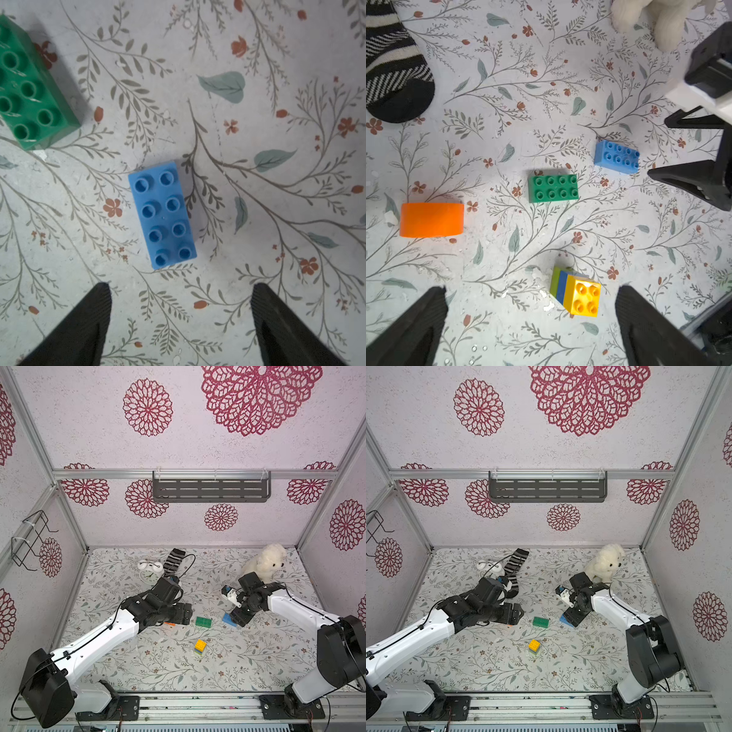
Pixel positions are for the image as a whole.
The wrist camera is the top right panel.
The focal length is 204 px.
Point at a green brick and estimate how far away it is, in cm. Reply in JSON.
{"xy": [553, 188], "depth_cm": 26.0}
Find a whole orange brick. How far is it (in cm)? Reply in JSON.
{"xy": [432, 220], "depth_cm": 20.3}
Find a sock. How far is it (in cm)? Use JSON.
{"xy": [385, 64], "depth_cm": 22.3}
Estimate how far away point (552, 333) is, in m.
0.26
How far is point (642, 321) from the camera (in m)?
0.07
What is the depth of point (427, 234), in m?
0.20
